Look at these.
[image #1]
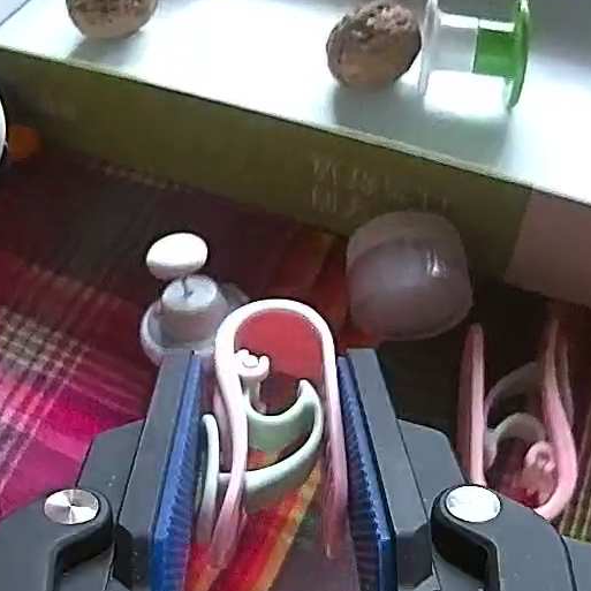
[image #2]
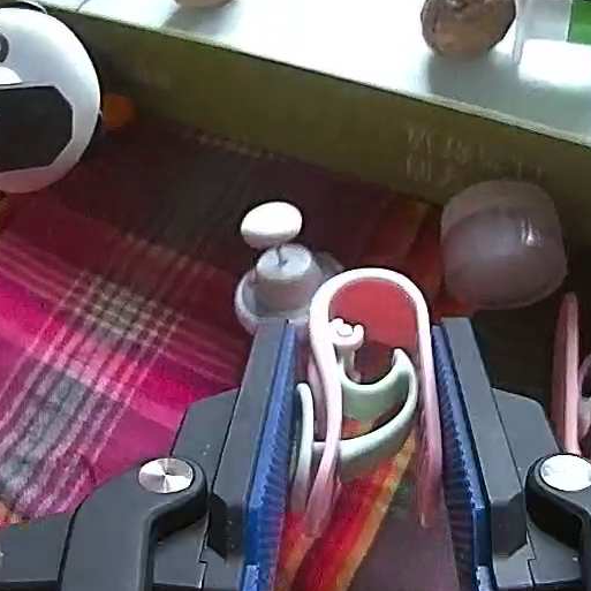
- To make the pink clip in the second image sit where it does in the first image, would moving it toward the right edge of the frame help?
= no
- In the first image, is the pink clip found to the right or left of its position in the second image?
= left
